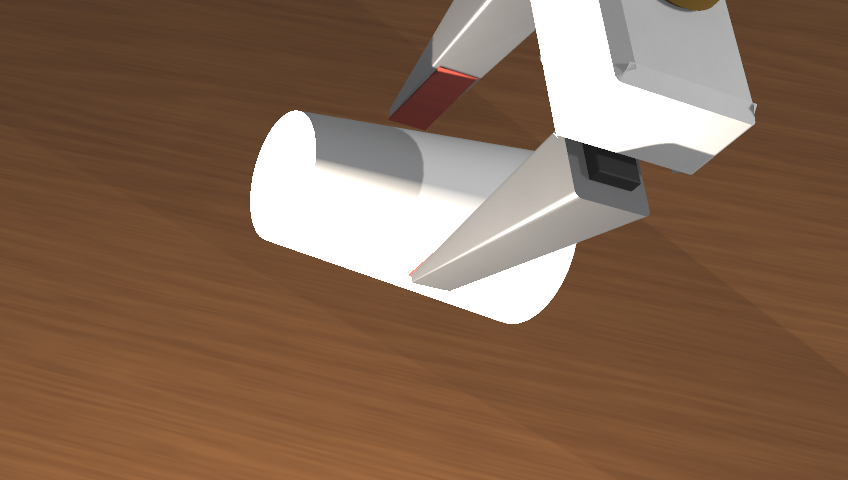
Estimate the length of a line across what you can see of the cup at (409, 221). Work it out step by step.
Actual span ≈ 6.0 cm
Edge pixels: (389, 282), (440, 135)
Span in pixels = √((440 - 389)² + (282 - 135)²) = 156 px
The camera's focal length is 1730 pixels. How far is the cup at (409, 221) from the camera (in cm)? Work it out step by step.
Depth = focal length · actual span / span in pixels = 1730 · 6.0 / 156 = 66.5 cm
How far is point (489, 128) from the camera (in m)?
1.340
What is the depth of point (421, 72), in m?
0.675
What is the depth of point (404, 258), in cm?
65.9
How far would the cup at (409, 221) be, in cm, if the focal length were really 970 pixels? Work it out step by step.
Depth = focal length · actual span / span in pixels = 970 · 6.0 / 156 = 37.3 cm
